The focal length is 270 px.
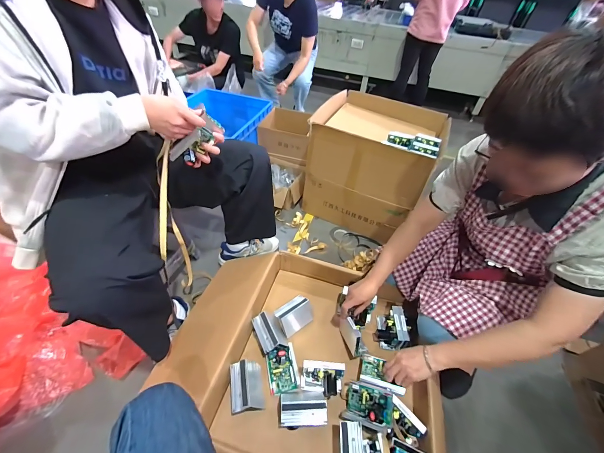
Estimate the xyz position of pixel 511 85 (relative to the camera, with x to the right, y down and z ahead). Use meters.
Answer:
(0.326, -0.220, 0.417)

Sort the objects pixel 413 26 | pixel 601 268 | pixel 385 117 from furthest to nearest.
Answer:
pixel 413 26 > pixel 385 117 > pixel 601 268

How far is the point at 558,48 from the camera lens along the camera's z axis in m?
0.382

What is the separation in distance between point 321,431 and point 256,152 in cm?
82.0

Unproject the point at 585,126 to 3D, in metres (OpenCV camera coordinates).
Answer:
(0.390, -0.138, 0.368)

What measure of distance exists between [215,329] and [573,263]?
840mm

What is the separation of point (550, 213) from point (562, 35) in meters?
0.323

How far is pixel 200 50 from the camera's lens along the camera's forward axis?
6.648 feet

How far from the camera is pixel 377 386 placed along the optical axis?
2.255 feet

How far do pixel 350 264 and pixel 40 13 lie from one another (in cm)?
120.0

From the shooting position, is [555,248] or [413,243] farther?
[413,243]

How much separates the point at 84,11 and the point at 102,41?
64 millimetres

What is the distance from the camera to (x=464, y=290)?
717 mm

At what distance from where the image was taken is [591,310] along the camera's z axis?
0.494m

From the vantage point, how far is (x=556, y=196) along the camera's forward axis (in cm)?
53.7

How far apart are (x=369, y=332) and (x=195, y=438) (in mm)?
559

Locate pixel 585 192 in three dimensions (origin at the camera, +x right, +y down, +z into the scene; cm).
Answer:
(54.1, -6.5, 51.1)

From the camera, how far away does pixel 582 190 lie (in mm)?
510

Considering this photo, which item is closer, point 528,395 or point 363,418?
point 363,418

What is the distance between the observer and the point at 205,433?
52.7cm

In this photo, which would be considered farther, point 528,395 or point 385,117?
point 385,117

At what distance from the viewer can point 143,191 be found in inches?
32.67

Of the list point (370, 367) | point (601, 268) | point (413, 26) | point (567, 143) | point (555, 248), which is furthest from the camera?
point (413, 26)
